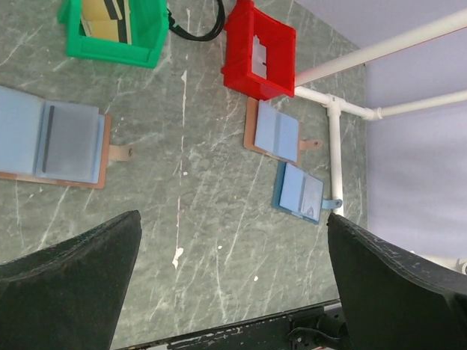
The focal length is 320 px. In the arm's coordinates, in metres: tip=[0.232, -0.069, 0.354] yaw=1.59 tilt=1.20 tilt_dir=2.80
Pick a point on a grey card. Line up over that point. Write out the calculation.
Grey card: at (70, 142)
Where the gripper would land: (58, 228)
Offset right in the image ≈ 0.000 m
Offset up in the image ≈ 0.110 m
Image right, in the arm's axes = (cos(yaw), sin(yaw)) = (cos(1.59), sin(1.59)) = (-0.019, 1.000)
Image up, in the arm's axes = (-sin(yaw), cos(yaw)) = (-1.000, -0.019)
Move = offset right × image right + offset up × image up = 0.000 × (-0.019, 1.000) + 0.110 × (-1.000, -0.019) = (-0.110, -0.002) m
Goal = tip + move = (0.232, -0.069) + (-0.110, -0.002) = (0.122, -0.071) m
Distance to move = √((-0.110)² + (-0.002)²) = 0.110 m
Already lined up (within 0.02 m)? 0.110 ≥ 0.02, so no
